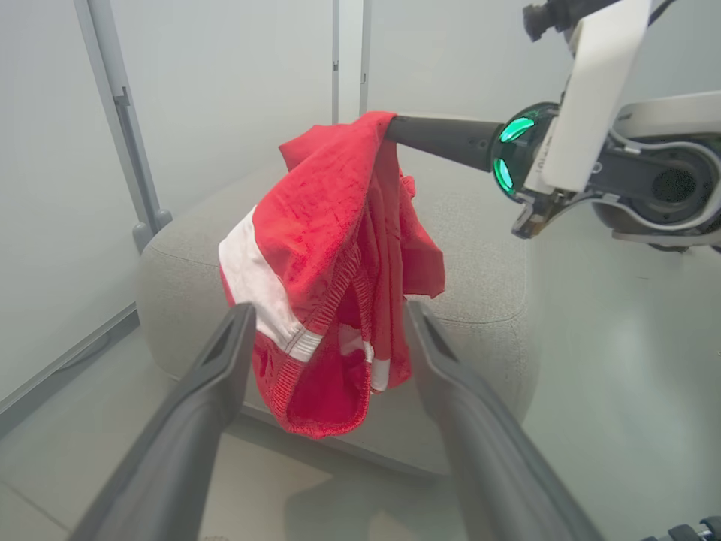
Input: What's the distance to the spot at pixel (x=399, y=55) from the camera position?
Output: 147.6 cm.
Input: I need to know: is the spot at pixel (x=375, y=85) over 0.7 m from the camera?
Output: Yes.
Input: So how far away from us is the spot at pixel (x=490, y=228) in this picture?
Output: 52.2 cm.
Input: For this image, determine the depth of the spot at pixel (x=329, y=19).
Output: 148.8 cm.
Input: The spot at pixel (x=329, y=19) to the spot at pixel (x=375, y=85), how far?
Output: 31.4 cm.
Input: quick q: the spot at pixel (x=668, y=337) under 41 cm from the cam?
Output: No.
